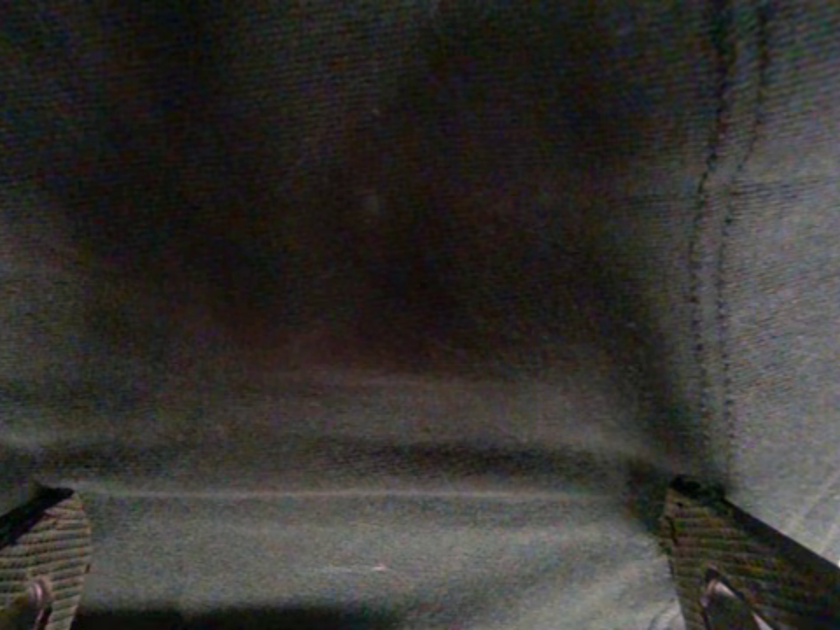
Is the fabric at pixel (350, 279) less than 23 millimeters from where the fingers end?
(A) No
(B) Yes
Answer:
A
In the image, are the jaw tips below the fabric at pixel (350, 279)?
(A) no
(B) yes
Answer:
B
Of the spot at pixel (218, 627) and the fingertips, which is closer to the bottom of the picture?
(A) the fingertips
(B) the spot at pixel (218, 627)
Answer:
B
